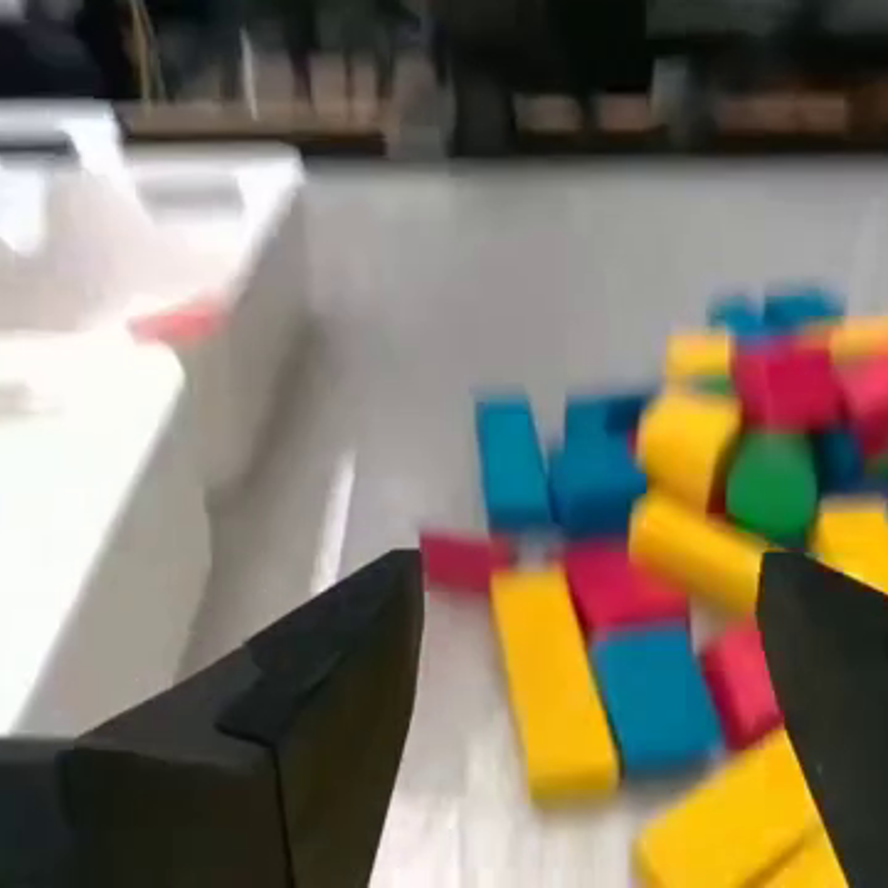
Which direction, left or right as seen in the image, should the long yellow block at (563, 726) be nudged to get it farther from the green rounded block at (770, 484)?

Left.

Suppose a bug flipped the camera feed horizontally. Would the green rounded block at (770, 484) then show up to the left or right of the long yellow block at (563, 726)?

Left.

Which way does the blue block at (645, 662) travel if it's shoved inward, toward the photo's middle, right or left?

Left.

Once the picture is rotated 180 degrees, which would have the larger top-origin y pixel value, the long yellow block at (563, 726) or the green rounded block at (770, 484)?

The green rounded block.

